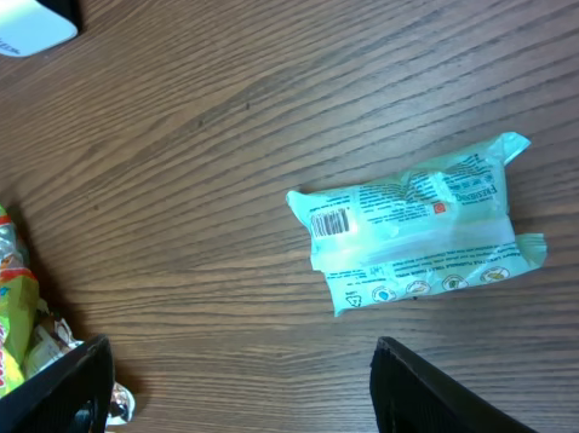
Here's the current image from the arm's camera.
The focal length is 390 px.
**Using the camera on the wrist, should the hand be nudged up or down to point right at the white barcode scanner?**
up

**You're trying to reach the white barcode scanner. Move left or right?**
left

**Would the gripper still be short of the pale green packet after advancing 7.5 centimetres in the direction it points? Write 1 for yes and 0 for no.**
1

